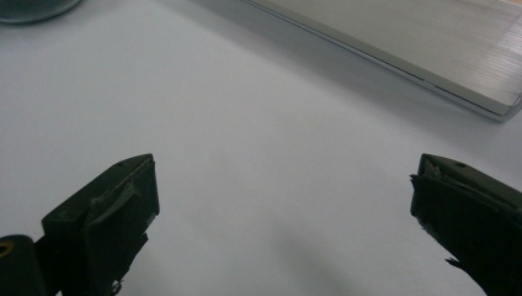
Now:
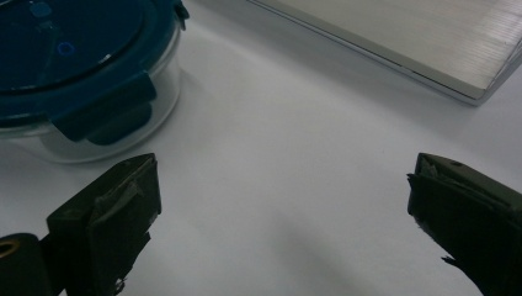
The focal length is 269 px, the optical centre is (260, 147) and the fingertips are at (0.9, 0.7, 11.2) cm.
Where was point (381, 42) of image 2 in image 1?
[401, 55]
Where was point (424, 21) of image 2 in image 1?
[444, 35]
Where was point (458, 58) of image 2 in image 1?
[482, 73]
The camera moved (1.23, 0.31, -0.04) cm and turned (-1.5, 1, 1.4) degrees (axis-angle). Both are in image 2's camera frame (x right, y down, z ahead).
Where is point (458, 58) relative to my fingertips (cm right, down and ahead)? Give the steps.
Match in image 1: (482, 73)
Lens distortion: small
With the camera's turn undone = (482, 73) rotated by (1.5, -1, -1.4) degrees = (474, 61)
Parallax in x = 474 − 458 = 16 px
Pixels from centre = 474 − 260 = 214 px
Depth = (focal length × move right − pixels from centre × move ahead) / parallax = (269 × 1.23 − 214 × (-0.04)) / 16 = (330.87 − (-8.56)) / 16 = 339.43 / 16 = 21.2 cm
Right of the camera ≈ 15.8 cm
Down from the camera ≈ -7.1 cm
From the fingertips = (right, down, depth) − fingertips = (15.8, -7.1, 21.2) − (0.9, 0.7, 11.2) = (14.9, -7.8, 10.0) cm
Would the fingertips close on that exact spot? no
